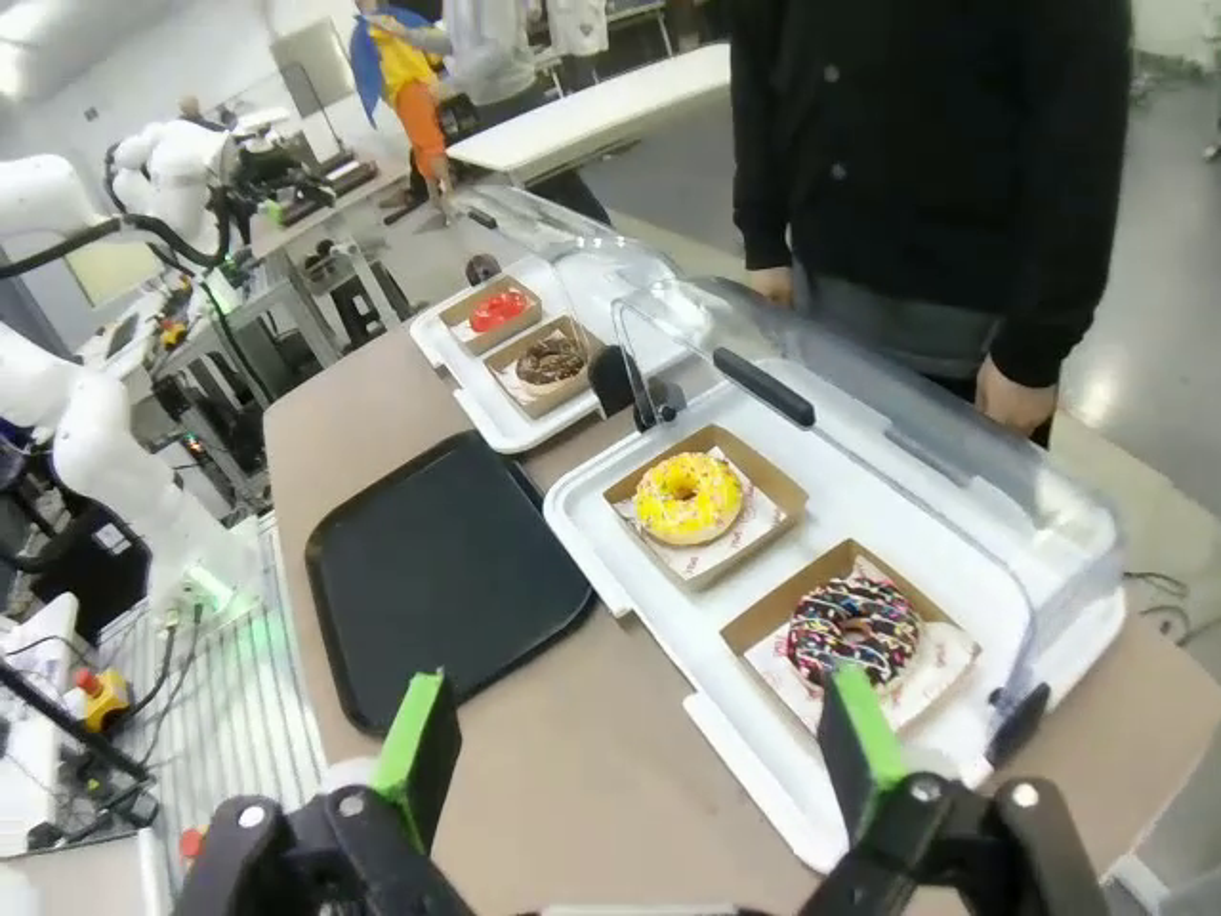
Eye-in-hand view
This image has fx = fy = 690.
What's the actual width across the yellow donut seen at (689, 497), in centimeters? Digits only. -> 9
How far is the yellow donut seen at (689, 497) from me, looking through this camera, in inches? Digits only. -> 24
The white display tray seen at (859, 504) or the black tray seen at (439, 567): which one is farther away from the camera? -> black tray
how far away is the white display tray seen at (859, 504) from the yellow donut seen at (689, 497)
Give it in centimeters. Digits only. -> 15
